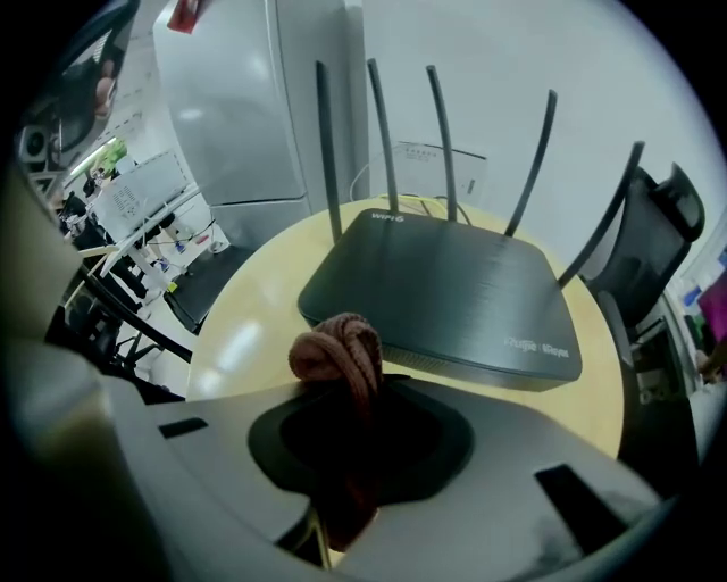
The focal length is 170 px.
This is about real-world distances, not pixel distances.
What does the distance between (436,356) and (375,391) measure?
4.7 centimetres

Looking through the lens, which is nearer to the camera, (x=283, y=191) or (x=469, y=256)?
(x=469, y=256)

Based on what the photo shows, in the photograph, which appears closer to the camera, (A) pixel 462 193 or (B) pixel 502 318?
(B) pixel 502 318

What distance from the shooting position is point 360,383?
0.086m

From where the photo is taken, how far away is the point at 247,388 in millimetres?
128

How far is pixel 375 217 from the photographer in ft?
0.656

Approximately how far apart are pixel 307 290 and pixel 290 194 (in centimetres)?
44.3

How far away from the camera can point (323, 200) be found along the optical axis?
0.561m

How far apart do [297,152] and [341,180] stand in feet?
1.047

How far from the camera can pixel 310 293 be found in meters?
0.136

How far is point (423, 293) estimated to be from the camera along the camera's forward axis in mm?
131

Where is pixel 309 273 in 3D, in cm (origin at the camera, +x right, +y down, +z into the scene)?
(-7.1, -1.8, 21.1)

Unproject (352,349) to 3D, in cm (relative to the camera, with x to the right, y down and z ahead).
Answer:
(-0.7, 3.4, 9.1)

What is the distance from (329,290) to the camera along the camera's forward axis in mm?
137

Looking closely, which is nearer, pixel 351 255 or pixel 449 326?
pixel 449 326

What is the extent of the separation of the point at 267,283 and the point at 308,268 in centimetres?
5.6

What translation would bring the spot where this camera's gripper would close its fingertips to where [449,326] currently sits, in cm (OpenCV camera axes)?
(6.8, -2.5, 0.8)

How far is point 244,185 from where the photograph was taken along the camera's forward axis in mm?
435

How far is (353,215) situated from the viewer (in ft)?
0.988

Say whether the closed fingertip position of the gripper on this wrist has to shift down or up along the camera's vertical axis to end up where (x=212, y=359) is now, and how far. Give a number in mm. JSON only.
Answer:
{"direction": "down", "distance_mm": 22}

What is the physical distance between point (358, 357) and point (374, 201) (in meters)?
0.328

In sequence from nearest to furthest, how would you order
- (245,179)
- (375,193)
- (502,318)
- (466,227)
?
(502,318), (466,227), (245,179), (375,193)

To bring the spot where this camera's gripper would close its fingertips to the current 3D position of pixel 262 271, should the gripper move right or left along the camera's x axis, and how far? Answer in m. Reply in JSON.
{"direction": "left", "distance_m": 0.135}

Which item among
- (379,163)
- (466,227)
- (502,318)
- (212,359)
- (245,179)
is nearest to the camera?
(502,318)

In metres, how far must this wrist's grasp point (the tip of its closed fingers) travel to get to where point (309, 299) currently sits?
0.063

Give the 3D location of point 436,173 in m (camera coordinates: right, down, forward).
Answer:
(0.237, -0.379, 0.481)

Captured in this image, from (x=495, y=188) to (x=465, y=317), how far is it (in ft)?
1.869
